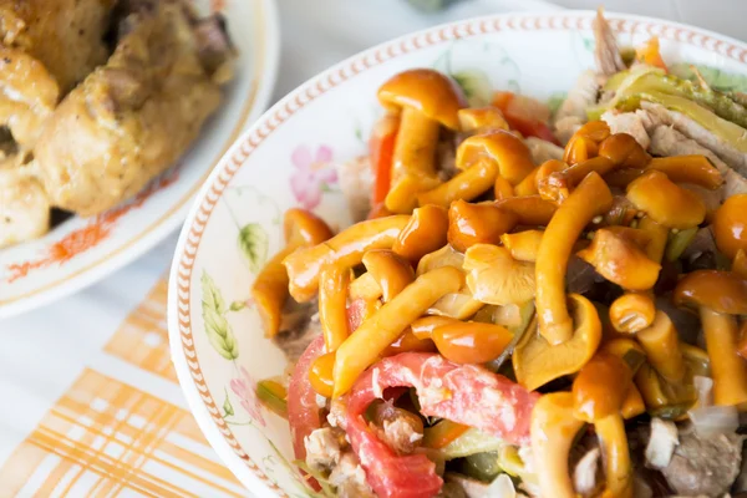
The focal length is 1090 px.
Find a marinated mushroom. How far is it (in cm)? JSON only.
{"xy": [560, 254], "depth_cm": 26.1}
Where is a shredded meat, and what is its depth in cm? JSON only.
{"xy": [605, 47], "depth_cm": 34.5}
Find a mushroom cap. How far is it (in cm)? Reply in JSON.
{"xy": [425, 95], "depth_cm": 33.3}
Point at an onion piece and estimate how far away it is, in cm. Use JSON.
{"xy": [715, 420], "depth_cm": 26.2}
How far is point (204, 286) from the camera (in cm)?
31.3
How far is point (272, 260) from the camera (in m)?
0.33
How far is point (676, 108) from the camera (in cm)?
31.5
